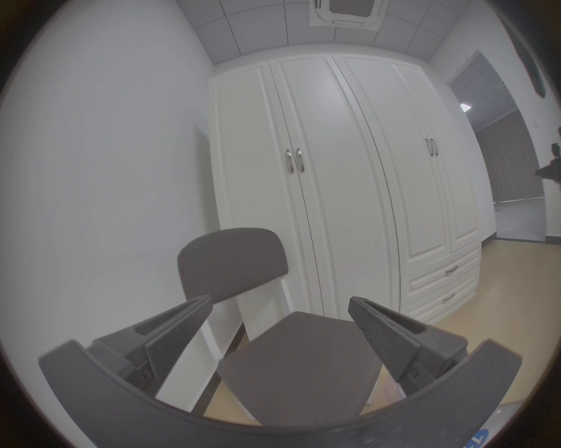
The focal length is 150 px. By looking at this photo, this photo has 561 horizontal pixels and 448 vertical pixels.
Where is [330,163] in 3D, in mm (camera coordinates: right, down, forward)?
(216, -269, 613)

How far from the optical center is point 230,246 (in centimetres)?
44.5

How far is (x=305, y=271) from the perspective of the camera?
0.629 metres

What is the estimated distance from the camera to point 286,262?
0.591 meters

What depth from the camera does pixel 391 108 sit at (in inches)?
22.42

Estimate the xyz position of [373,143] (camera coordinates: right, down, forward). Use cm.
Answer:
(43.7, -38.3, 58.9)

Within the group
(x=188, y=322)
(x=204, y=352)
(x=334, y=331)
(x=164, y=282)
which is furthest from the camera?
(x=204, y=352)

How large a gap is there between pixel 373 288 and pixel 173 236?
951 millimetres

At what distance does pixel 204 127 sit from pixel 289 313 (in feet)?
4.598

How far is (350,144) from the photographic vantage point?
60.1cm

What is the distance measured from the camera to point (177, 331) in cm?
5.4

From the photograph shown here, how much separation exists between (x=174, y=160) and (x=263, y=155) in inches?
19.61

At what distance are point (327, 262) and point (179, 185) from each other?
828 mm

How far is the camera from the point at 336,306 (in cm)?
61.7

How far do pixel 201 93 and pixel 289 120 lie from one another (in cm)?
106.2

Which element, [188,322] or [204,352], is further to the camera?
[204,352]

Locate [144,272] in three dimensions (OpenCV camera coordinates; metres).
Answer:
(-0.494, 0.175, 0.422)

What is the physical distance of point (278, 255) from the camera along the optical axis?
1.858 feet

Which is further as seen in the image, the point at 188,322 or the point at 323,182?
the point at 323,182

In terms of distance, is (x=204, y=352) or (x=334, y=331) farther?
(x=204, y=352)

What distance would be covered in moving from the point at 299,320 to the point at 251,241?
33.0 centimetres

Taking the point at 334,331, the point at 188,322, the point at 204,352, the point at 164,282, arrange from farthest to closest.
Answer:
the point at 204,352 → the point at 164,282 → the point at 334,331 → the point at 188,322

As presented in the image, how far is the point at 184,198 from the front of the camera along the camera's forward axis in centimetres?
72.7
